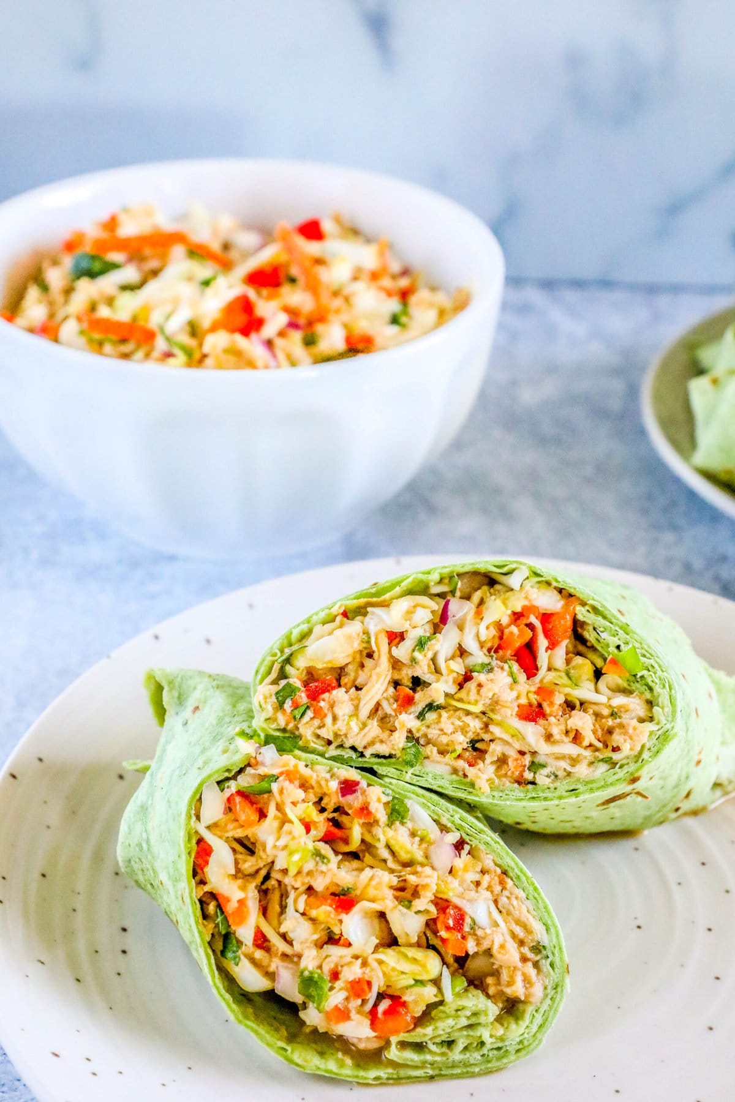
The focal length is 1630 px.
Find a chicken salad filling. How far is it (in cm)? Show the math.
Location: (467, 683)
Endpoints: (272, 673), (649, 697)
Size in pixels = sqrt((649 - 272)**2 + (697 - 673)**2) = 378 px
Physical size ~ 8.9 cm
Depth = focal length * physical size / size in pixels = 1630 * 8.9 / 378 = 38.4 cm
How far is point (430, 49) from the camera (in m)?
0.610
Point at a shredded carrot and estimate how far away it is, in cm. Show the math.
Location: (139, 242)
Endpoints: (89, 247), (187, 237)
Size in pixels = sqrt((187 - 89)**2 + (247 - 237)**2) = 99 px
Physical size ~ 3.1 cm
Depth = focal length * physical size / size in pixels = 1630 * 3.1 / 99 = 51.0 cm
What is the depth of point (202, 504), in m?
0.463
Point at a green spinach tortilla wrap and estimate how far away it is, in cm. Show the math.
Location: (336, 902)
Endpoints: (151, 766), (535, 1047)
Size in pixels = sqrt((535 - 151)**2 + (1047 - 766)**2) = 476 px
Physical size ~ 10.6 cm
Depth = focal length * physical size / size in pixels = 1630 * 10.6 / 476 = 36.3 cm
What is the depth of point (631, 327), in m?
0.672
